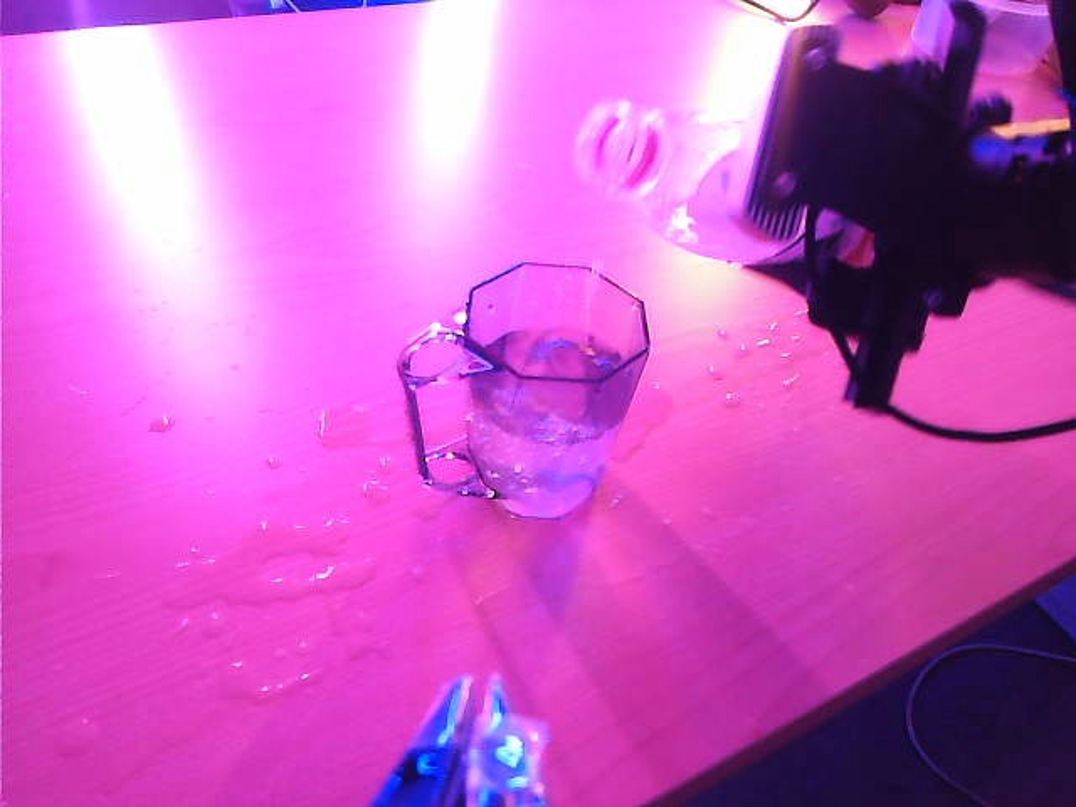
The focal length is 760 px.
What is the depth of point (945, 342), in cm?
51.1
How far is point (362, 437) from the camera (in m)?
0.400
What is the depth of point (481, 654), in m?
0.323
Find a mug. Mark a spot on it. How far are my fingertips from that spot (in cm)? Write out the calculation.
Where the fingertips would meet: at (477, 711), depth: about 9.5 cm
Mug: at (547, 345), depth: about 36.8 cm
Forward = object depth - fingertip depth = 36.8 - 9.5 = 27.3 cm
Right of the fingertips: about 0.7 cm
Down from the fingertips: about -6.7 cm
Distance = sqrt(forward^2 + right^2 + down^2) = sqrt(27.3^2 + 0.7^2 + (-6.7)^2) = 28.1 cm
